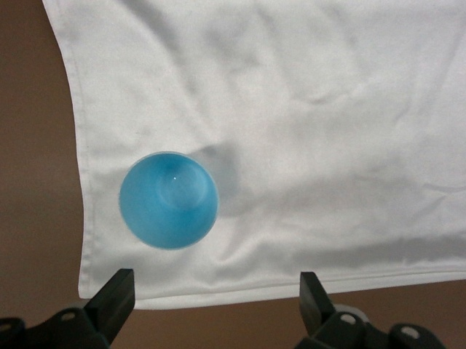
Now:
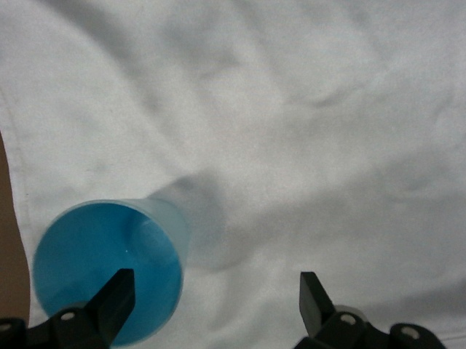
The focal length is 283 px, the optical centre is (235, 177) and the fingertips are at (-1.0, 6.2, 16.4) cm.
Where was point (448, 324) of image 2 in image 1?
[385, 266]
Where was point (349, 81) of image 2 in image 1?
[338, 87]
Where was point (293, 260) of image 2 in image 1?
[283, 215]
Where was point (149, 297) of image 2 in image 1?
[177, 231]
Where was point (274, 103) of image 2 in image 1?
[282, 97]
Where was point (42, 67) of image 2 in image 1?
[110, 49]
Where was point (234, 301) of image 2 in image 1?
[238, 240]
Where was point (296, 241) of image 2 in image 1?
[287, 201]
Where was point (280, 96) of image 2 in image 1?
[287, 92]
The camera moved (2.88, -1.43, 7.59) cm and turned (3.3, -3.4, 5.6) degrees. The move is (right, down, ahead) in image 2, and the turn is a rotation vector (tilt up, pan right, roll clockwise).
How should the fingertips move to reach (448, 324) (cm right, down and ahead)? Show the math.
Same point in image 1: (385, 266)
Lens distortion: small
Without the rotation = (385, 266) rotated by (-3.3, 3.4, -5.6) degrees = (420, 271)
Disparity in y = 271 − 324 = -53 px
Pixels from centre = 271 − 177 = 94 px
Depth = (focal length × move down − pixels from centre × move ahead) / disparity = (283 × (-1.43) − 94 × 7.59) / (-53) = (-404.69 − 713.46) / (-53) = -1118.15 / (-53) = 21.1 cm
Right of the camera ≈ 16.1 cm
Down from the camera ≈ 11.1 cm
Offset = (right, down, depth) − fingertips = (16.1, 11.1, 21.1) − (-1.0, 6.2, 16.4) = (17.1, 4.9, 4.7) cm
Would closing now pinch that exact spot? no
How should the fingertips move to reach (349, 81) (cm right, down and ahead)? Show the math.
Same point in image 1: (338, 87)
Lens distortion: small
Without the rotation = (338, 87) rotated by (-3.3, 3.4, -5.6) degrees = (347, 92)
Disparity in y = 92 − 81 = 11 px
Pixels from centre = 92 − 177 = -85 px
Depth = (focal length × move down − pixels from centre × move ahead) / disparity = (283 × (-1.43) − (-85) × 7.59) / 11 = (-404.69 − (-645.15)) / 11 = 240.46 / 11 = 21.9 cm
Right of the camera ≈ 8.9 cm
Down from the camera ≈ -7.5 cm
Offset = (right, down, depth) − fingertips = (8.9, -7.5, 21.9) − (-1.0, 6.2, 16.4) = (9.9, -13.7, 5.5) cm
Would closing now pinch that exact spot? no
